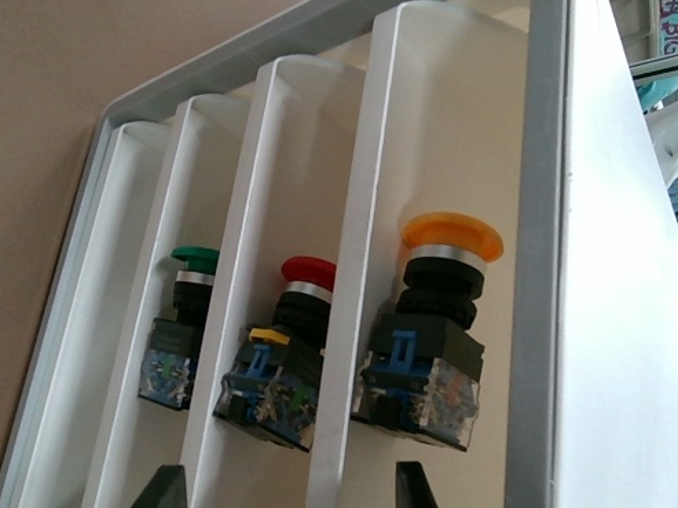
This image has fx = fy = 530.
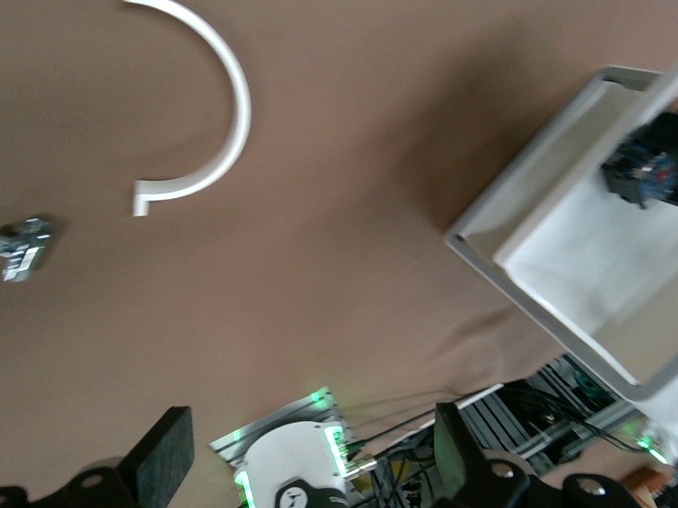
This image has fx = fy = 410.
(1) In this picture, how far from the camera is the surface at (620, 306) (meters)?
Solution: ~0.373 m
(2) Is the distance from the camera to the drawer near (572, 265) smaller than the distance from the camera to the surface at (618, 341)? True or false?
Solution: false
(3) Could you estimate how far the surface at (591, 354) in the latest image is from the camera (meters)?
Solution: ~0.356 m
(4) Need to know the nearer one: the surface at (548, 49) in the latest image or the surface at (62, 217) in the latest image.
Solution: the surface at (62, 217) in the latest image
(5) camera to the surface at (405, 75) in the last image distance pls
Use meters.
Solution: ~0.412 m
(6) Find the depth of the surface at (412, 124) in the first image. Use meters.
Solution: ~0.216 m
